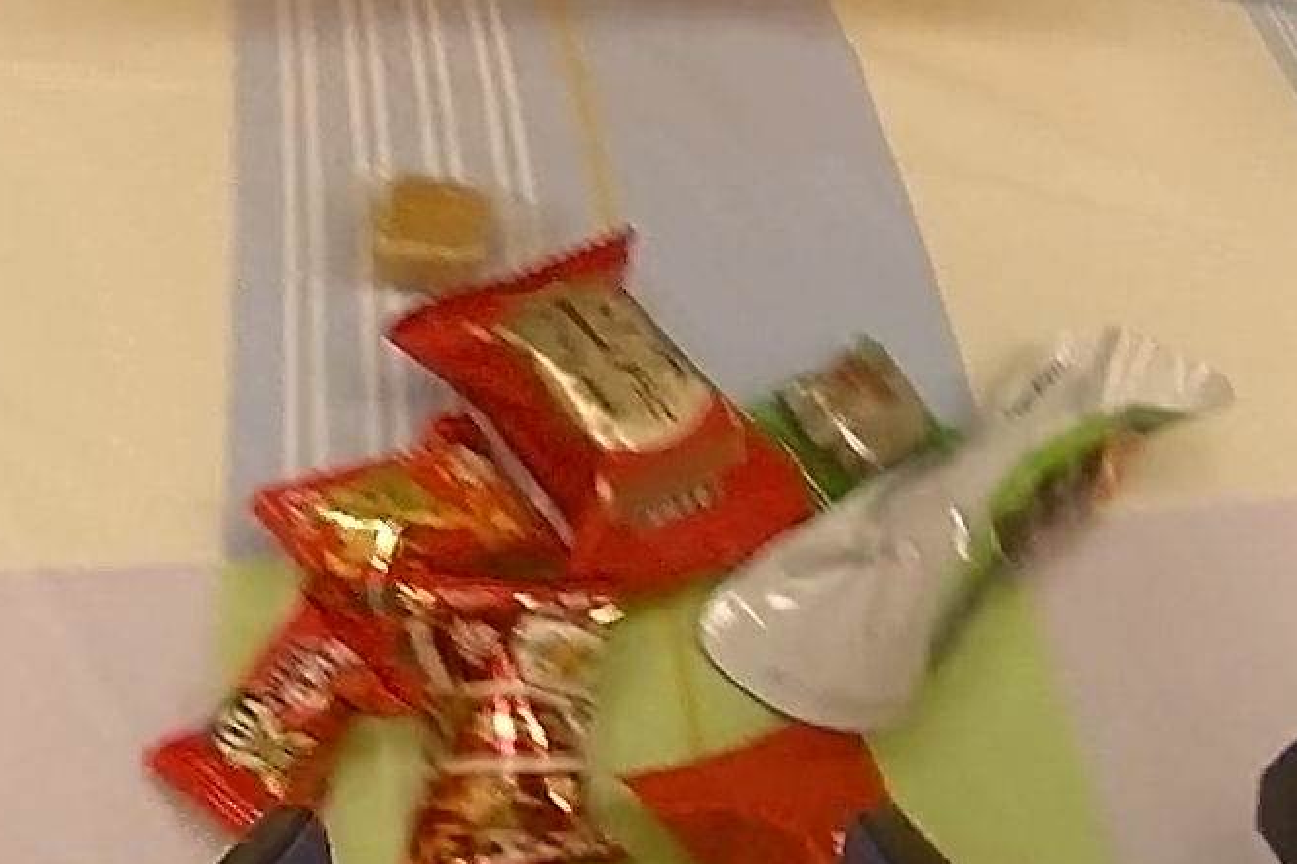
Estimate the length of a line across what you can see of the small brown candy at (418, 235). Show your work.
Physical span ~ 2.8 cm
Opposite edges: (367, 235), (511, 235)
Span in the image = 511 - 367 = 144 px
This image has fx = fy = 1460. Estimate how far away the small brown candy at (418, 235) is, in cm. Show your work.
Depth = focal length * physical span / span in the image = 1460 * 2.8 / 144 = 28.4 cm
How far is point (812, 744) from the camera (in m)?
0.235
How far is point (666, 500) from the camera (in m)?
0.239
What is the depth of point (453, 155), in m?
0.299
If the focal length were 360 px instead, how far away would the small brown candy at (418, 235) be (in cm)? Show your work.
Depth = focal length * physical span / span in the image = 360 * 2.8 / 144 = 7.0 cm
